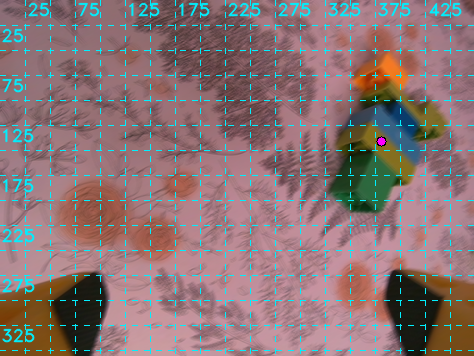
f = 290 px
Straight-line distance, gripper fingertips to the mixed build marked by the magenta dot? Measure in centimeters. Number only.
19.3
